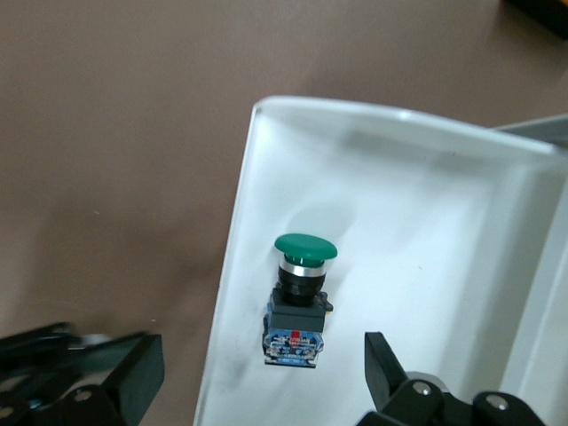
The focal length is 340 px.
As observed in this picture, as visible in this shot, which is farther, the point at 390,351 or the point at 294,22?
the point at 294,22

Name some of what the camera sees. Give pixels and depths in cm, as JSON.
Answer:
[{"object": "button", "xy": [300, 296], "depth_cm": 21.4}]

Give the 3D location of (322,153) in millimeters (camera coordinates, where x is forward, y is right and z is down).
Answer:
(235, 25, -41)

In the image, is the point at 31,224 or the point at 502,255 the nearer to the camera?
the point at 502,255

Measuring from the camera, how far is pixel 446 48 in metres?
0.30

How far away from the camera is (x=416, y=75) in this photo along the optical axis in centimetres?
30.3

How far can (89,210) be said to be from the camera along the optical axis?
29.9cm

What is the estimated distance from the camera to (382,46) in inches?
11.67

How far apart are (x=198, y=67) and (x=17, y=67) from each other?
5.69 inches

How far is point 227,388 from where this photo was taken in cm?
25.2

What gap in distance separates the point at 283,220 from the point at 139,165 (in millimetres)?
146

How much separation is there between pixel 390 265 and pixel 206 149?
0.18 meters

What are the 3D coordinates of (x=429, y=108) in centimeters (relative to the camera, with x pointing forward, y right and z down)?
(30.8, 13.0, -9.5)

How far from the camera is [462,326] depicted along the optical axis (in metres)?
0.24

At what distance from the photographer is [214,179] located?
0.997ft

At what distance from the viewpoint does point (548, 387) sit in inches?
7.60

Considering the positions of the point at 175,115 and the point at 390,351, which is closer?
the point at 390,351

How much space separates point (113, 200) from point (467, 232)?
0.29 meters
